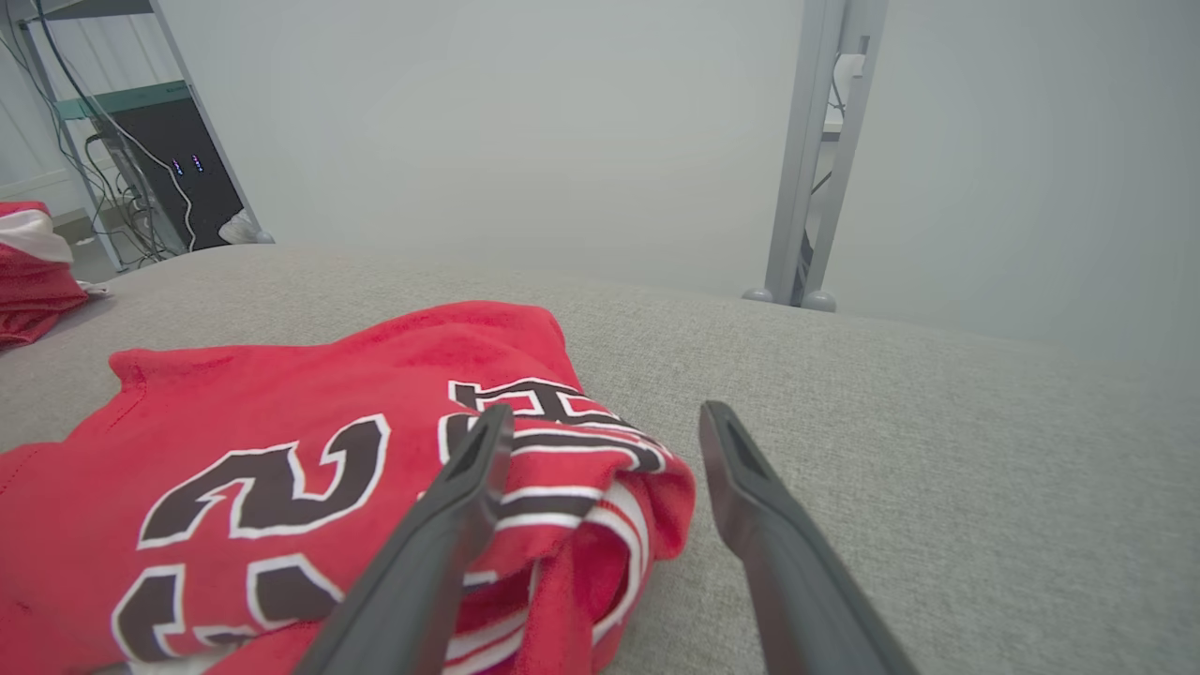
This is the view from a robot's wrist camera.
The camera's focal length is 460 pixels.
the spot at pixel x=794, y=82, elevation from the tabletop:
117 mm
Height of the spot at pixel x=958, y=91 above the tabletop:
111 mm
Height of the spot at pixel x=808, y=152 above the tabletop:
52 mm
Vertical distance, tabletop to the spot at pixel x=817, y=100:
101 mm
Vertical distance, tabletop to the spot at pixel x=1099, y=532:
0 mm
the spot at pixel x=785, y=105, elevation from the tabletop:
97 mm
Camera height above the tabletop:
132 mm
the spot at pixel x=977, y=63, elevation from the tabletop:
133 mm
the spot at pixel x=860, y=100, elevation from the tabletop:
101 mm
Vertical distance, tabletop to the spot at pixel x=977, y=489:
0 mm
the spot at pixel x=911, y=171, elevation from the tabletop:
39 mm
